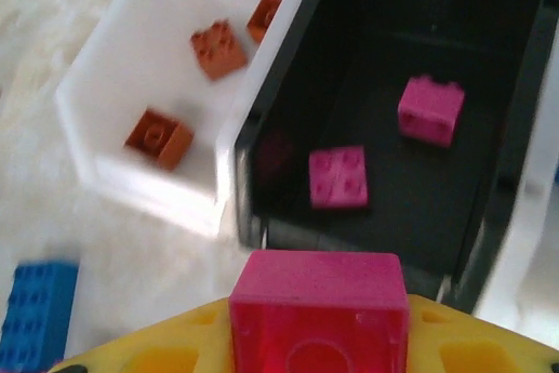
Were the small magenta brick located at (429, 107) swapped with the glossy blue cube brick located at (40, 301), would the small magenta brick located at (429, 107) move toward the left side of the frame?
yes
Drawing a vertical line through the small magenta brick located at (429, 107), how many of the glossy blue cube brick located at (40, 301) and the small magenta brick located at (429, 107) lie strictly to its right in the picture: none or one?
none
